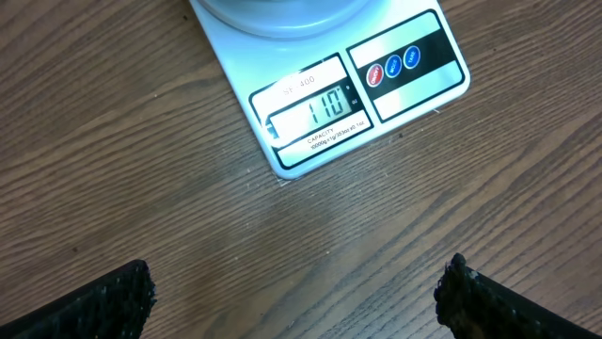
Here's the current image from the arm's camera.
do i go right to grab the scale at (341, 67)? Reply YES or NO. YES.
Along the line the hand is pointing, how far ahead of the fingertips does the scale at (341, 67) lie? 0.144 meters.
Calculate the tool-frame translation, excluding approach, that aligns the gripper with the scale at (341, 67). Right: 0.027 meters, up: 0.044 meters.
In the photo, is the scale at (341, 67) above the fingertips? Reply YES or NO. YES.
